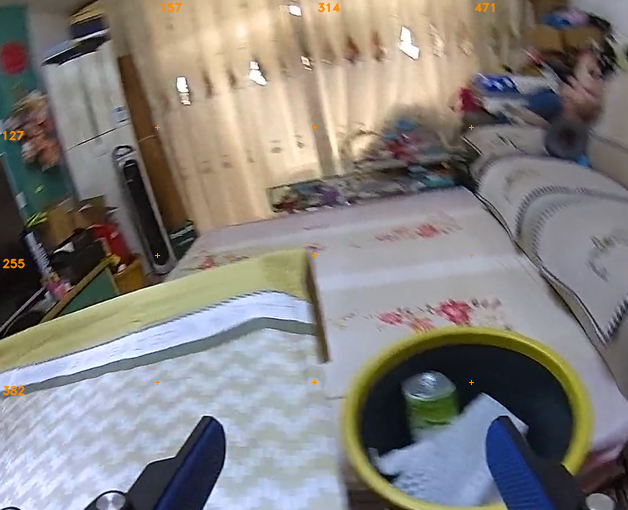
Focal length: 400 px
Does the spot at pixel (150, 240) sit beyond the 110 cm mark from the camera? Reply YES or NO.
YES

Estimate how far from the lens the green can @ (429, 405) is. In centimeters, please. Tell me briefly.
Somewhere near 36 cm.

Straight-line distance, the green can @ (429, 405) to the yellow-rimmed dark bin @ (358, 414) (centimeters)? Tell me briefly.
The distance is about 8 cm.

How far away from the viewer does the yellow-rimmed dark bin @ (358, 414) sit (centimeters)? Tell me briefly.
Its depth is about 34 cm.

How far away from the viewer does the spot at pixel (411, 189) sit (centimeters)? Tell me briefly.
I'd estimate 240 cm.

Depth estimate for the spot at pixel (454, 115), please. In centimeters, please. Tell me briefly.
255 cm from the camera.

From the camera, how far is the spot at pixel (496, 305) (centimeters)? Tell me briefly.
119 cm.

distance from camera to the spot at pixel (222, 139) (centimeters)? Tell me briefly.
Close to 279 cm.

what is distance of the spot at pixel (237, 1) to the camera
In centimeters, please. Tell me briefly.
Somewhere near 237 cm.

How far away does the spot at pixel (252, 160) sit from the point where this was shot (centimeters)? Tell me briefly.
Maybe 285 cm.

